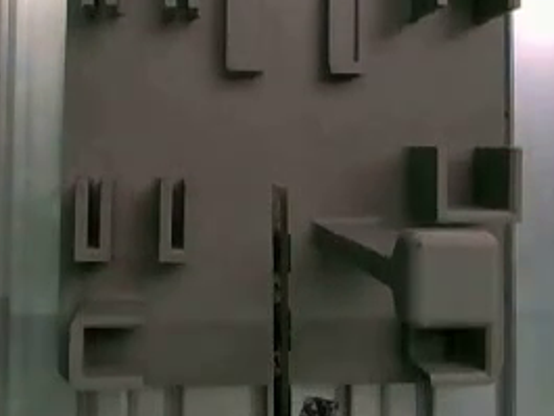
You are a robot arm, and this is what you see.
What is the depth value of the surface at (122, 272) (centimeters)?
37.7 cm
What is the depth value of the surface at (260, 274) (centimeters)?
38.7 cm
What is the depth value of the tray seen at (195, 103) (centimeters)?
37.6 cm
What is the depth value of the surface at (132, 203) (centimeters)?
37.6 cm
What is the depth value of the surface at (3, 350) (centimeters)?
37.7 cm
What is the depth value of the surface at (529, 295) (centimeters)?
41.1 cm
